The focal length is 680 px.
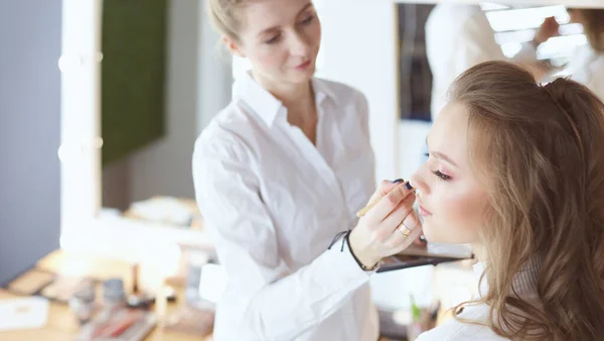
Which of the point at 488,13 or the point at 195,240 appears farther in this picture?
the point at 195,240

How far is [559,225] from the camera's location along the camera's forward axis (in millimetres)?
928

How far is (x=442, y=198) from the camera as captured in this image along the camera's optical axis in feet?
3.21

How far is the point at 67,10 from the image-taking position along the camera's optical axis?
207 centimetres

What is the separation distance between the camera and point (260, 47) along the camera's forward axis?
125 centimetres

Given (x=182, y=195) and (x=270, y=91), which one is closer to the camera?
(x=270, y=91)

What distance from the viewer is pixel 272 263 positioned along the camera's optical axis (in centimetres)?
123

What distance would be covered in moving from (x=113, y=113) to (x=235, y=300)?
1049 millimetres

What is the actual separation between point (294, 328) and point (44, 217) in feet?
4.58

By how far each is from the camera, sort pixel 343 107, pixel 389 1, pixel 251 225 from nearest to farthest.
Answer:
pixel 251 225 → pixel 343 107 → pixel 389 1

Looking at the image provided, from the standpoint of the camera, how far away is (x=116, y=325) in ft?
5.88

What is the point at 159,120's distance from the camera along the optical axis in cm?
201

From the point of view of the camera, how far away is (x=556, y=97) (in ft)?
3.07

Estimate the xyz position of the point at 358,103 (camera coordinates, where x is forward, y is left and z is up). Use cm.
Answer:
(149, -13, 15)

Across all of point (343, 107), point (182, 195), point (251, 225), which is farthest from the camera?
point (182, 195)

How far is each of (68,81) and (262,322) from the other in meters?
1.24

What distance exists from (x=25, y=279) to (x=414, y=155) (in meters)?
1.23

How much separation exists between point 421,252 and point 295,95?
401mm

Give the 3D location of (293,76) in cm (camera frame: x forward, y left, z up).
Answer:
(128, 2, 18)

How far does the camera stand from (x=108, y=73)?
208 cm

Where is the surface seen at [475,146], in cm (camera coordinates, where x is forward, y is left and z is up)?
(94, -24, 3)

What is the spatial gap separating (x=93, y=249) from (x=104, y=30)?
27.2 inches
